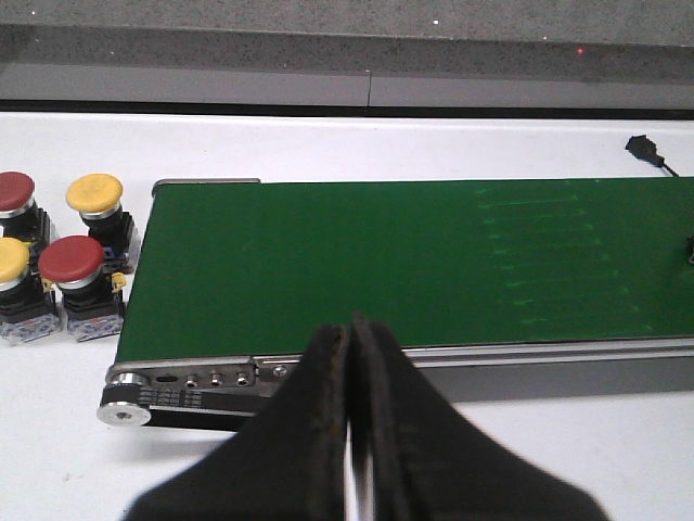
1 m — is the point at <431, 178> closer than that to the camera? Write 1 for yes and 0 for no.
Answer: 1
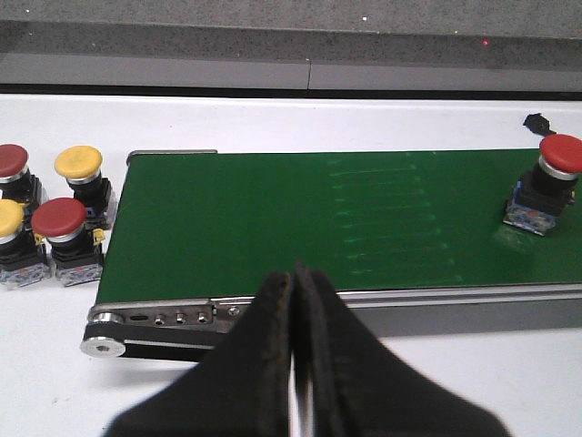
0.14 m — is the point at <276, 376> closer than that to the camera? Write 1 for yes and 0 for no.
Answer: 1
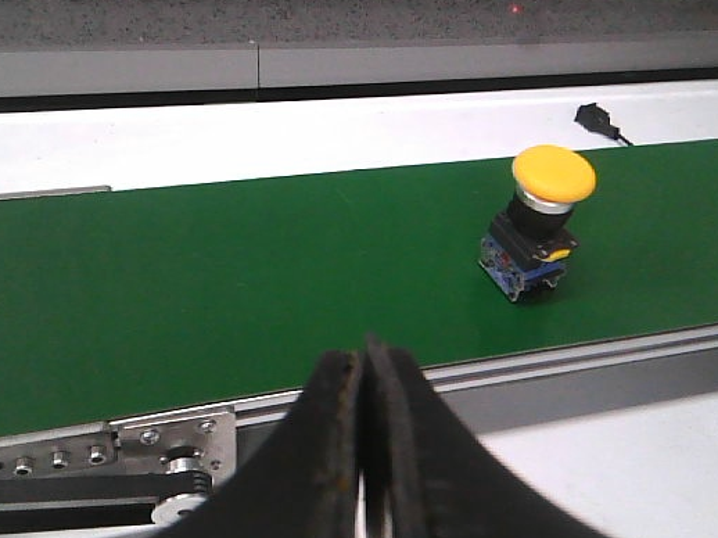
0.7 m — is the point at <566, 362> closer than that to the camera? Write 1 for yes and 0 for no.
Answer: 1
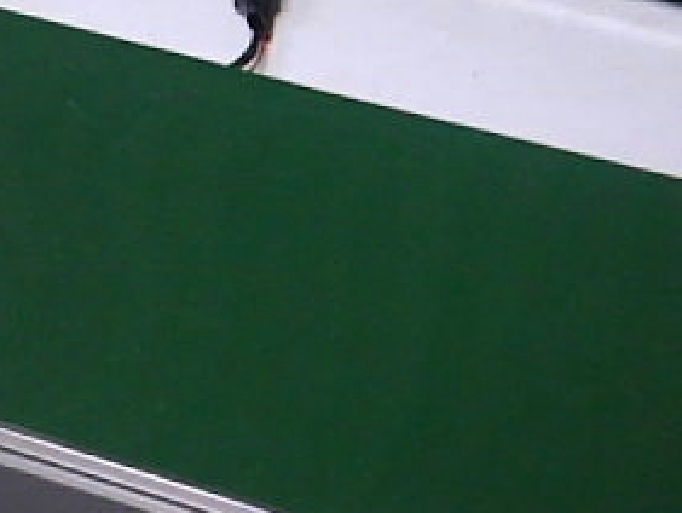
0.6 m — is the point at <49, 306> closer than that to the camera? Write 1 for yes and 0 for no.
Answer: 1
